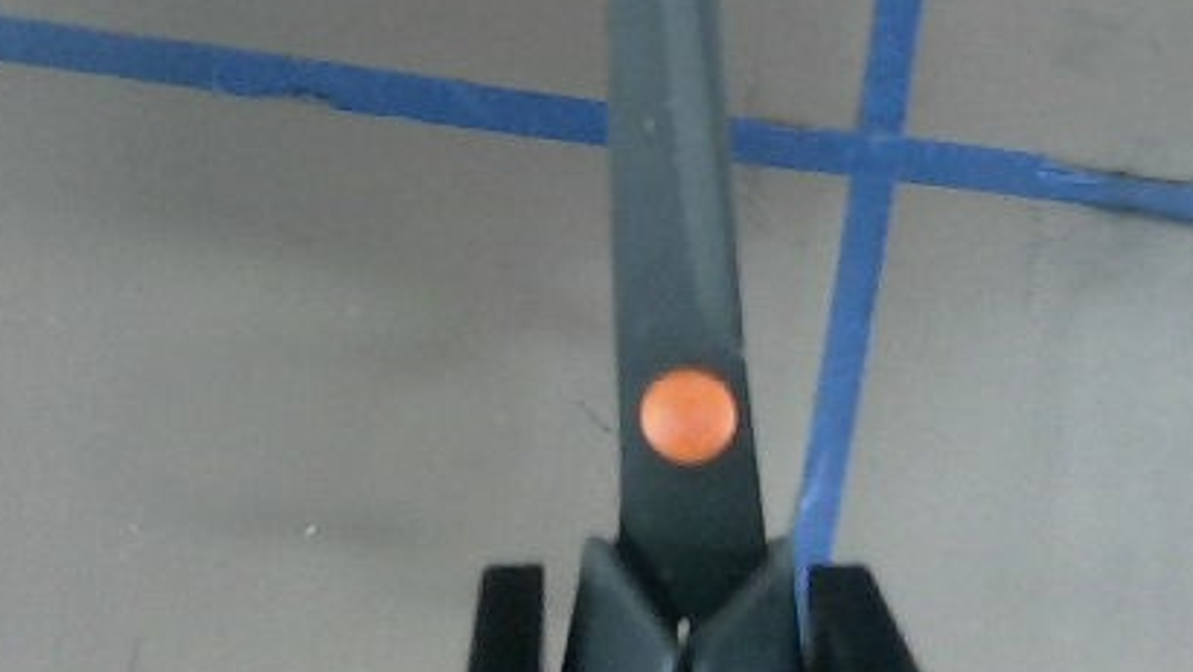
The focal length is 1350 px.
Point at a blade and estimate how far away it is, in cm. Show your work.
Location: (693, 504)
Opposite edges: (611, 124), (727, 114)
Size in pixels = sqrt((727 - 611)^2 + (124 - 114)^2) = 116 px
Actual size ≈ 1.3 cm
Distance from the camera = focal length * actual size / size in pixels = 1350 * 1.3 / 116 = 15.1 cm
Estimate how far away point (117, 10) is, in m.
0.299
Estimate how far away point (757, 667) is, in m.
0.140
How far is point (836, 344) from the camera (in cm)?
30.0
